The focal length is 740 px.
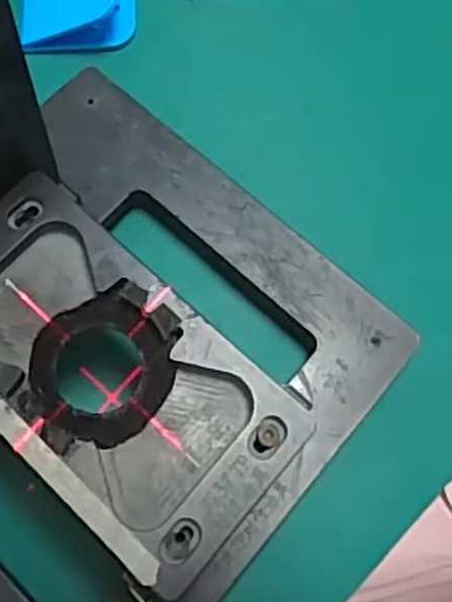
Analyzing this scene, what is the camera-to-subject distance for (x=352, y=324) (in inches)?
12.03

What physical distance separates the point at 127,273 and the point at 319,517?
13.3cm

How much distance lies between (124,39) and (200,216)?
0.11 meters

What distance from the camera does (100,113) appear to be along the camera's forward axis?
321 mm

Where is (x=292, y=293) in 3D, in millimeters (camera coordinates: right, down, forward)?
(27, -4, 308)

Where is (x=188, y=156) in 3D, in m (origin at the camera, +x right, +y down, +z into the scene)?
(-0.016, -0.063, 0.319)

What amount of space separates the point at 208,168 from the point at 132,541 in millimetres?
158

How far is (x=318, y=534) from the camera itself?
31.0 cm

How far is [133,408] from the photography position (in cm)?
24.6

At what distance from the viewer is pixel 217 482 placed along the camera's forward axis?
0.768 ft

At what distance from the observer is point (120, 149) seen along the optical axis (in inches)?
12.52

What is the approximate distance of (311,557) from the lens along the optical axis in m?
0.31

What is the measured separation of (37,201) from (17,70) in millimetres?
56

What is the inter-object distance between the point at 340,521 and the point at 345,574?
0.062ft

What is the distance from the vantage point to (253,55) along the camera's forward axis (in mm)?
370

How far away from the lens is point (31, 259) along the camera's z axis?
0.844 ft

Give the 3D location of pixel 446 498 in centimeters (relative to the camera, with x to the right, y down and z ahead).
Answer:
(13.3, 11.8, 48.4)

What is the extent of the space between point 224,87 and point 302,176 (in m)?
0.06
